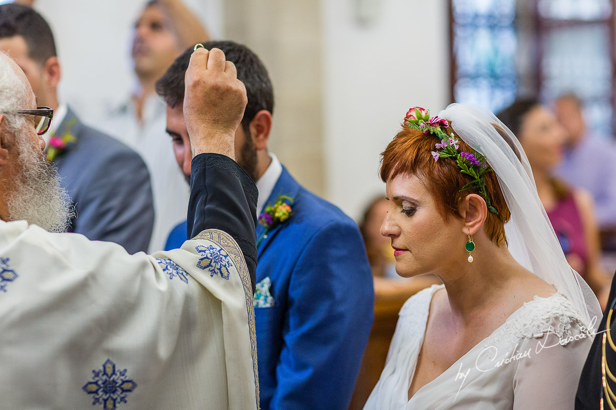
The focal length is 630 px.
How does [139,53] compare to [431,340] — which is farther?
[139,53]

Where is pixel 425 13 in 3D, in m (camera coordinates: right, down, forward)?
(1.37, -2.23, 7.29)

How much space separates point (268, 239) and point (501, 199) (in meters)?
0.74

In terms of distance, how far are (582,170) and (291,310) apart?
6981 mm

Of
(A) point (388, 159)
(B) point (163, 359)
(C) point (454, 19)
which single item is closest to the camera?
(B) point (163, 359)

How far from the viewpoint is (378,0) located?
6.96 metres

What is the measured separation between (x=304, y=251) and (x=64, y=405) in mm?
856

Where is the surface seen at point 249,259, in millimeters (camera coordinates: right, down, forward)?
(-145, 137, 1553)

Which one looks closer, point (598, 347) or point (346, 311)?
point (598, 347)

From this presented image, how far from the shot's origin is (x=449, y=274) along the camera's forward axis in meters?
1.86

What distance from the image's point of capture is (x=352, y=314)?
194 centimetres

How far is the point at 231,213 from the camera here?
1.54 meters

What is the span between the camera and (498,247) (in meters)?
1.87

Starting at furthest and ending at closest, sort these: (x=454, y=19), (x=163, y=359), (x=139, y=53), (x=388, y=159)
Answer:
(x=454, y=19) → (x=139, y=53) → (x=388, y=159) → (x=163, y=359)

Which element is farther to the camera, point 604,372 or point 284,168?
point 284,168

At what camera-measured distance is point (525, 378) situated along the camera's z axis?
5.36 feet

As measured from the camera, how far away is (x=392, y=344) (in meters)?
2.17

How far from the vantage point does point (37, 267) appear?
1.28 meters

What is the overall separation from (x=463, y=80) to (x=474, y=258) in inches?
245

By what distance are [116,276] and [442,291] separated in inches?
48.5

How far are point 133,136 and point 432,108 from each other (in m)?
3.68

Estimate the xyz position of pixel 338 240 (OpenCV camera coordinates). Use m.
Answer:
(0.10, 0.11, 1.99)

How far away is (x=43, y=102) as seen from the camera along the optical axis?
2571 millimetres
